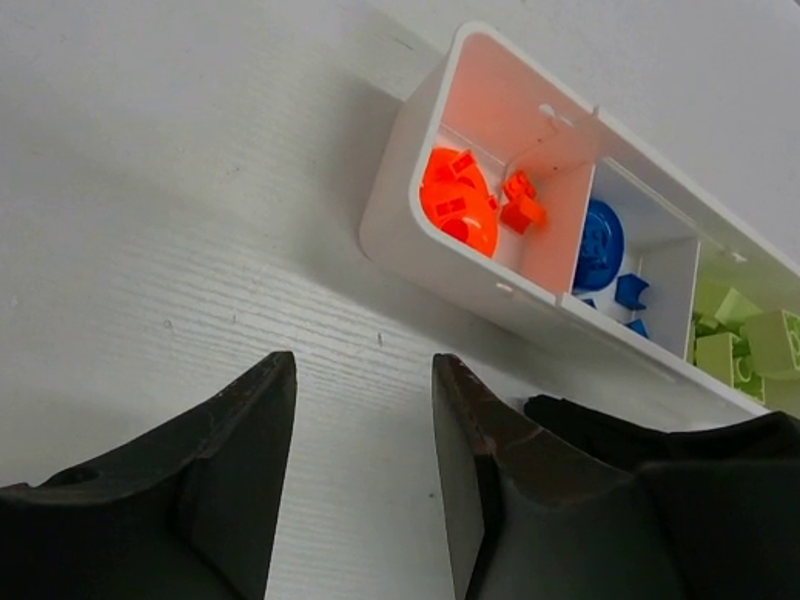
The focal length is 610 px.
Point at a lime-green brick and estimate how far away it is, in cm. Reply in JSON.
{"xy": [783, 341], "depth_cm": 30.5}
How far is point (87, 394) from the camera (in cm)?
20.5
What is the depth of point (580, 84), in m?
0.365
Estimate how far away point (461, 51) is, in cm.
25.0
